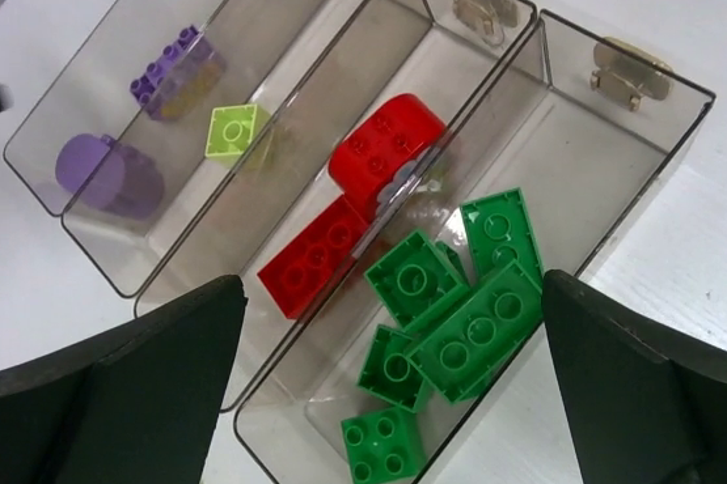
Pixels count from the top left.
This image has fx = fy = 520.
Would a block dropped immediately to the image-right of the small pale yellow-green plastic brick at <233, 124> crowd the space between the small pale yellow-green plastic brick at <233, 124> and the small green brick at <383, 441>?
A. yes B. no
A
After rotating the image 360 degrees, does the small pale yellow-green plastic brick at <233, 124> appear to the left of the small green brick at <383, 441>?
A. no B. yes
B
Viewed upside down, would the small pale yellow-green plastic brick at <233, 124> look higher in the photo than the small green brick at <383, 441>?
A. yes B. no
B
